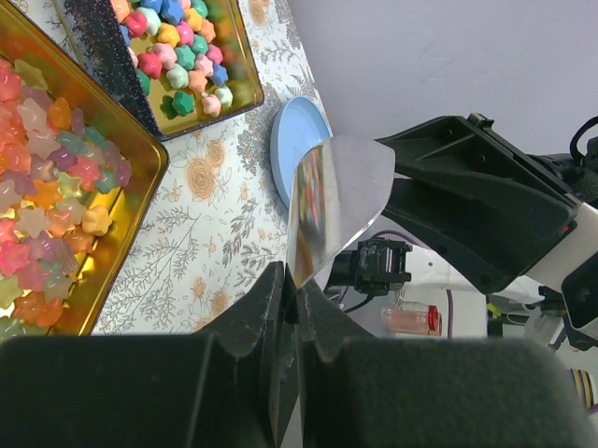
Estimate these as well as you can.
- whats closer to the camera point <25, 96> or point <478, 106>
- point <25, 96>
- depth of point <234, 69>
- 420 millimetres
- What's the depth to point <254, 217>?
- 482 millimetres
